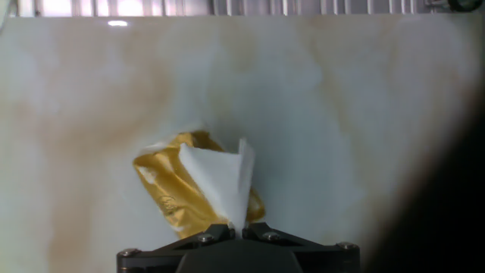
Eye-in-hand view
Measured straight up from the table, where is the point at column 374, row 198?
About 0.0cm.
